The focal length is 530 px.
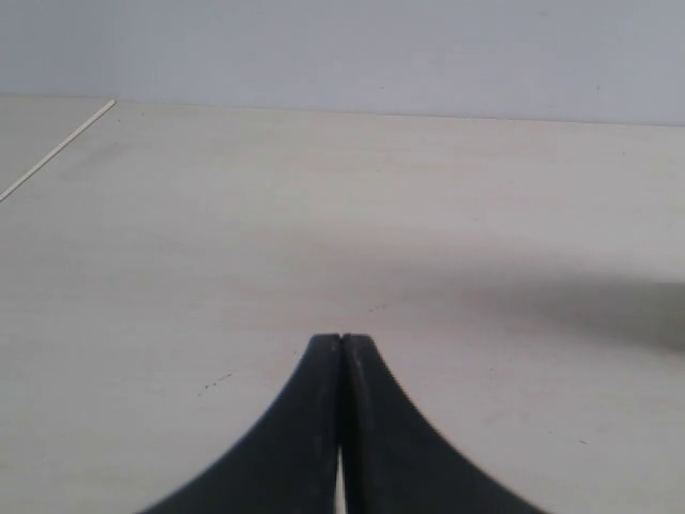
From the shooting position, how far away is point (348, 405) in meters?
0.094

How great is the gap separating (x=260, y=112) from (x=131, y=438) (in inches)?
17.92

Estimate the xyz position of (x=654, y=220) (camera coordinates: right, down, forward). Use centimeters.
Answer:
(27.8, -1.2, 47.1)

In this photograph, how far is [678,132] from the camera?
618 millimetres

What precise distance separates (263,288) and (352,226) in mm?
106

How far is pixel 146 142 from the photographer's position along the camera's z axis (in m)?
0.596

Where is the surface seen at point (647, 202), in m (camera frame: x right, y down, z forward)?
(0.285, -0.028, 0.494)

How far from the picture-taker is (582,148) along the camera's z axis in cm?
58.6

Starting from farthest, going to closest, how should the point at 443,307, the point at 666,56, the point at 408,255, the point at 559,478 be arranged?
the point at 666,56
the point at 408,255
the point at 443,307
the point at 559,478

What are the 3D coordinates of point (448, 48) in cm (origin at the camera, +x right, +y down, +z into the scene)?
(12.5, -21.2, 60.8)

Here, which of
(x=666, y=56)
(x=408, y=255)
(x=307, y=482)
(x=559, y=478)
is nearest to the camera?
(x=307, y=482)

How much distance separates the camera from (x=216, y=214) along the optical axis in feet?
1.572

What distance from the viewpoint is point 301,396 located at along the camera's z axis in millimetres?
87

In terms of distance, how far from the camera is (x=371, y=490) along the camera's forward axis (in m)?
0.063

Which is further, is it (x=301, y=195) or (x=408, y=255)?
(x=301, y=195)

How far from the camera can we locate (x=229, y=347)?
351 mm

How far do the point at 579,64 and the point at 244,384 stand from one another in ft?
1.694

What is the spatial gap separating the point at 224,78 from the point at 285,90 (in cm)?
7.8

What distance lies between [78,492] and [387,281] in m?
0.236

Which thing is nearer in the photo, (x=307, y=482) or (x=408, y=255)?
(x=307, y=482)

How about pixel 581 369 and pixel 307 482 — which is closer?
pixel 307 482

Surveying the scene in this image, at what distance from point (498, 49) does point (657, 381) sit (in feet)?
1.336

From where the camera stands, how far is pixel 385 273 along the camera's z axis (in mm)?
411
